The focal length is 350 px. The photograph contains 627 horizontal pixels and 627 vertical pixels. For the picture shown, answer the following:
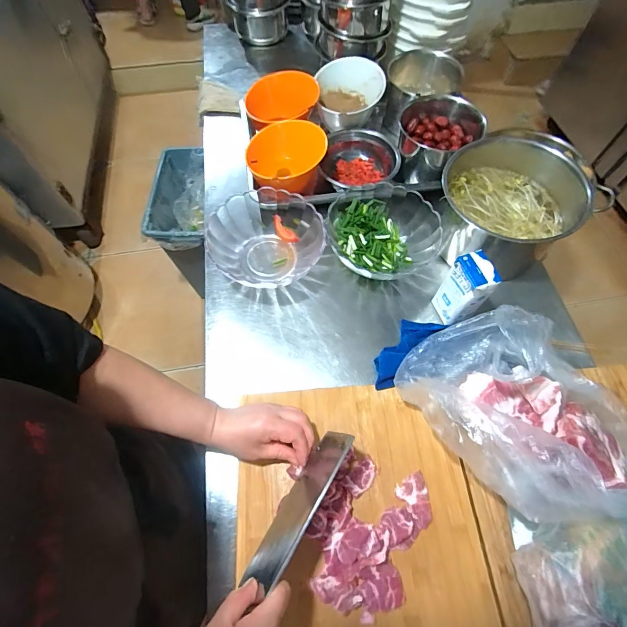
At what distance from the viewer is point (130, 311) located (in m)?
1.603

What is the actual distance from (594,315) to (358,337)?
6.660 feet

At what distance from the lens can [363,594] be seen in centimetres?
38.7

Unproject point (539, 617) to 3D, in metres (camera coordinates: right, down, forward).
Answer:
(0.230, 0.309, 0.354)

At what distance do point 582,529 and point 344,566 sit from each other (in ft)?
0.862

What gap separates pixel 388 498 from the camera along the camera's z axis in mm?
445

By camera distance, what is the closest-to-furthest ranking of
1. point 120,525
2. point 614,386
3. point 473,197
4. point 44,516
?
point 44,516 → point 120,525 → point 614,386 → point 473,197

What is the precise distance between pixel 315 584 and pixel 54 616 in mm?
290

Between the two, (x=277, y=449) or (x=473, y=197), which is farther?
(x=473, y=197)

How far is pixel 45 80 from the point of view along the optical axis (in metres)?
1.475

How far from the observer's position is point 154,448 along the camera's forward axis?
0.433m

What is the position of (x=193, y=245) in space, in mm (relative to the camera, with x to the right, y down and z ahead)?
(-376, -213, 1091)

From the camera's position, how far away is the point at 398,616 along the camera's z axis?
15.45 inches

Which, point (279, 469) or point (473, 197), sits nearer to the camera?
point (279, 469)

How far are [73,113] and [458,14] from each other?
66.21 inches

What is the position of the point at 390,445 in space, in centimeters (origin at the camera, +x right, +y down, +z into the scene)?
(10.6, 18.1, 47.6)

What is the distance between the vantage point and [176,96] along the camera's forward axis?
7.006 ft

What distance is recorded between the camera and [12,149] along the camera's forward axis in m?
1.219

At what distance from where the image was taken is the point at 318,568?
0.406m

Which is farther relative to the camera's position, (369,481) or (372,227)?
(372,227)

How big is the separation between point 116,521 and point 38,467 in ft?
0.338

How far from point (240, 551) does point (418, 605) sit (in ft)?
0.701

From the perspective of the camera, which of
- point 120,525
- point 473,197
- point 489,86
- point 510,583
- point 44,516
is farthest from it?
point 489,86
